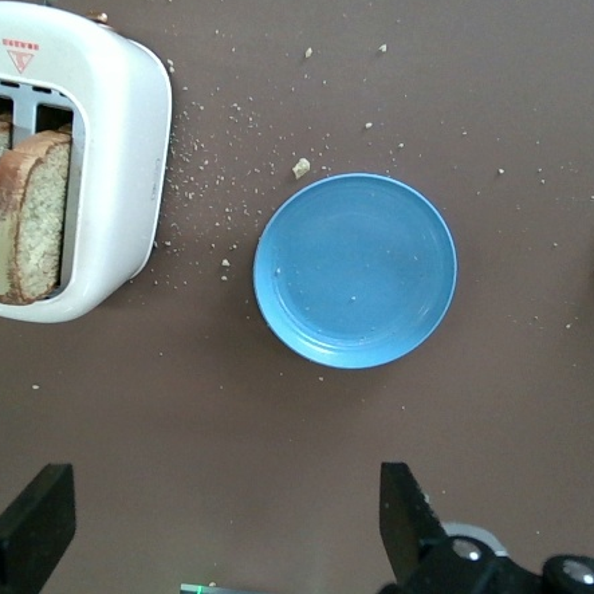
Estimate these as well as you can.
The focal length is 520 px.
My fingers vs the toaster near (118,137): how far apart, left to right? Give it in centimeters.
8.9cm to the left.
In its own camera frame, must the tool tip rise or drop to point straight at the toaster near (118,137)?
Up.
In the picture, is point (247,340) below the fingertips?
No.
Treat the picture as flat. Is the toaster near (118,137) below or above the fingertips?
Above.
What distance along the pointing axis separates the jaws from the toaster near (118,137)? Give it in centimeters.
~20.8cm.
